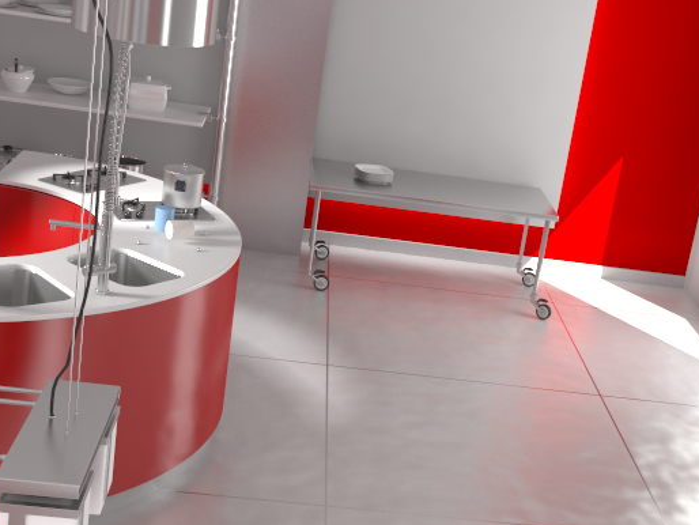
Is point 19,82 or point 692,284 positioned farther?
point 692,284

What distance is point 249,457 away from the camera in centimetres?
534

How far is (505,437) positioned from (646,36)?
3.53 meters

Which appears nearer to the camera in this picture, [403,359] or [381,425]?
[381,425]

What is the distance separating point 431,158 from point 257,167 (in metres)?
1.15

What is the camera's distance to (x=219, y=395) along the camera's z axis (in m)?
5.31

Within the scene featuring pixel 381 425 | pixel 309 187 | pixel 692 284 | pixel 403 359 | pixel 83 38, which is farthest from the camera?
pixel 692 284

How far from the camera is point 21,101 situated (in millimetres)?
7325

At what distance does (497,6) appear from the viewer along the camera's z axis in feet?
25.4

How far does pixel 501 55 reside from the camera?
309 inches

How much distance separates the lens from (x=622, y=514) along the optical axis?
5246 millimetres

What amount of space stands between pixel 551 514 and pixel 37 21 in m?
4.64

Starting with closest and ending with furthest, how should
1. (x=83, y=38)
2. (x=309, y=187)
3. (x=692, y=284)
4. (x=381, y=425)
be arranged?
(x=381, y=425), (x=309, y=187), (x=83, y=38), (x=692, y=284)

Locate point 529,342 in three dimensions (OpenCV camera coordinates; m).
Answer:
(1.08, 0.48, 7.17)

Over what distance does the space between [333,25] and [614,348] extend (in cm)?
272

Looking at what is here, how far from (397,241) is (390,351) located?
190 centimetres

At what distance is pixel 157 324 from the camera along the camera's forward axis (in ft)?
15.1

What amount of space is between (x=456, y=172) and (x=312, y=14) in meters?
1.41

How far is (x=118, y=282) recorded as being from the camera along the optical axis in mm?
5099

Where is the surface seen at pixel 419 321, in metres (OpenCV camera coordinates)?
(0.42, 0.36, 7.26)

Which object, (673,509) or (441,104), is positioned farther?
(441,104)

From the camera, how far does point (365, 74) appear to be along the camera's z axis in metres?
7.87

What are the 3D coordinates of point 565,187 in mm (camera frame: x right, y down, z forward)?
(1523, -534, 8433)
